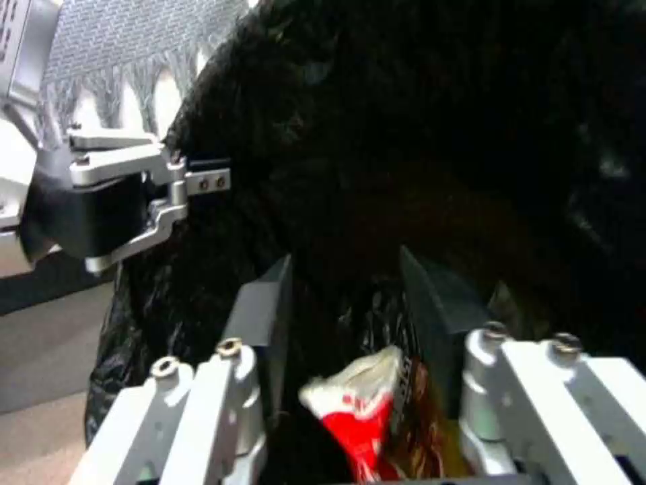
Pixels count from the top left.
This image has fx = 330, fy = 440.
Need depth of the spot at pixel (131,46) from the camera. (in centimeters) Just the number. 41.6
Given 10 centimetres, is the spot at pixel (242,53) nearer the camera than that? No
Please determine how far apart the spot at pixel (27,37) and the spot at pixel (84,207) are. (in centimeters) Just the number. 6.1
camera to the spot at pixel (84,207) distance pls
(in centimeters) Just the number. 15.5
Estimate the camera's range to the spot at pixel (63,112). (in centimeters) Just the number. 40.8
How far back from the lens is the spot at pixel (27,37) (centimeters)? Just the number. 15.0
